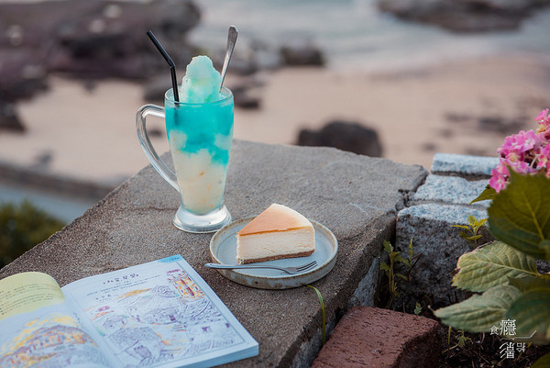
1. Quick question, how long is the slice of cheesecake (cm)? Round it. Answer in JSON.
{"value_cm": 10}
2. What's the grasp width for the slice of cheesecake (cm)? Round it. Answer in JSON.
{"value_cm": 7}
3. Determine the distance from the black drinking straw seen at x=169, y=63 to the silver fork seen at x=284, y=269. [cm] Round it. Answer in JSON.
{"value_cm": 30}
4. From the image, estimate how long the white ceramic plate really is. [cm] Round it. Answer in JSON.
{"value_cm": 16}
